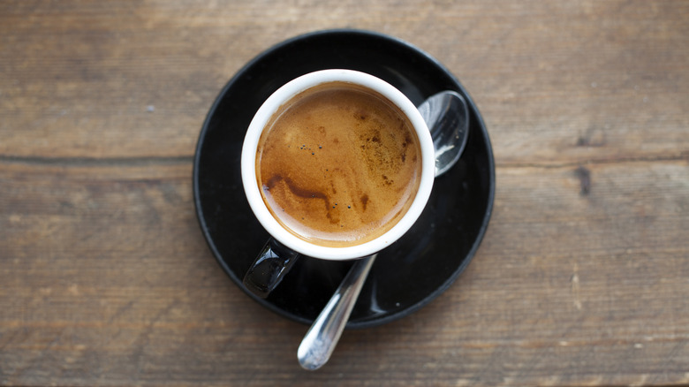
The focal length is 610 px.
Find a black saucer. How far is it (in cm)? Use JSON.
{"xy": [395, 263], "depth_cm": 25.9}
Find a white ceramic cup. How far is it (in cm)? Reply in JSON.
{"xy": [283, 99], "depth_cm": 23.2}
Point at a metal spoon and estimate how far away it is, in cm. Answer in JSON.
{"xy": [347, 292], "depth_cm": 24.7}
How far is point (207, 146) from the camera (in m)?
0.26
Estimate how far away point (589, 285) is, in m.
0.28
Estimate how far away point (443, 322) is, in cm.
27.5
